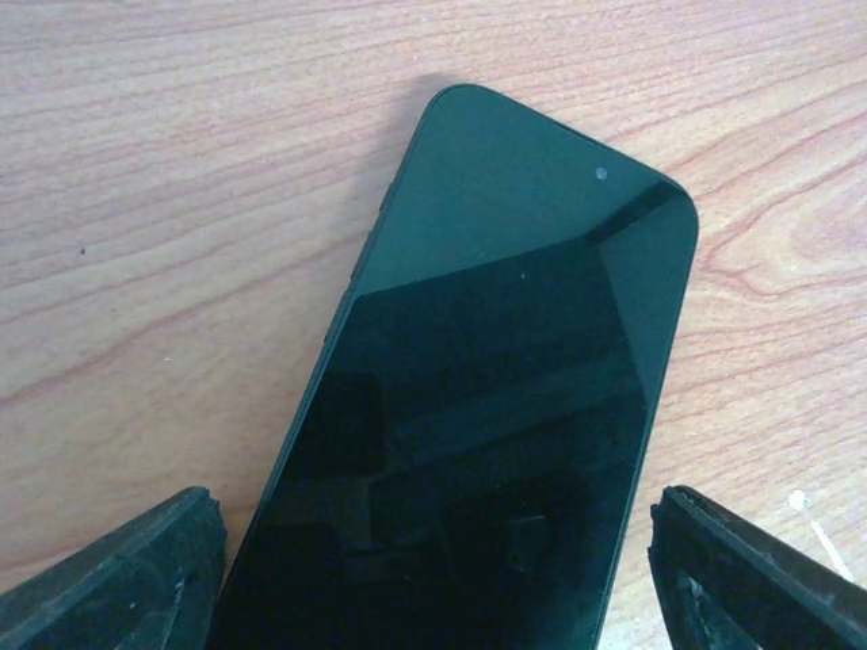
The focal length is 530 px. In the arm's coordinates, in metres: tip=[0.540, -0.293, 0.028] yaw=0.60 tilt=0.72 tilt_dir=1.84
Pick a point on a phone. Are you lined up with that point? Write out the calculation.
Phone: at (447, 500)
Spot straight below the gripper: (426, 516)
Offset right in the picture ≈ 0.004 m
Offset up in the picture ≈ 0.003 m
Picture right, in the arm's axes = (cos(yaw), sin(yaw)) = (cos(0.60), sin(0.60)) = (0.825, 0.565)
Picture up, in the arm's axes = (-sin(yaw), cos(yaw)) = (-0.565, 0.825)
Move = offset right × picture right + offset up × picture up = 0.004 × (0.825, 0.565) + 0.003 × (-0.565, 0.825) = (0.002, 0.005) m
Target = tip + move = (0.540, -0.293) + (0.002, 0.005) = (0.542, -0.288) m
Length of the move = √(0.002² + 0.005²) = 0.005 m
Lined up (within 0.02 m)? 0.005 < 0.02, so yes
